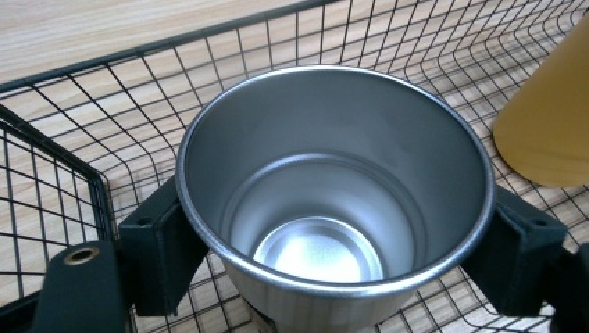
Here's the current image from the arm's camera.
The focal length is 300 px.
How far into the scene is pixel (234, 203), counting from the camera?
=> 3.9 inches
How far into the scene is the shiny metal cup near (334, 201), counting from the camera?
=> 5.0 inches
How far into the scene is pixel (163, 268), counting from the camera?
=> 2.6 inches
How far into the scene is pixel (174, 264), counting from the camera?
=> 2.8 inches
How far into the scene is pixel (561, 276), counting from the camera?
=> 2.3 inches
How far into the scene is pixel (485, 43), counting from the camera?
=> 8.5 inches
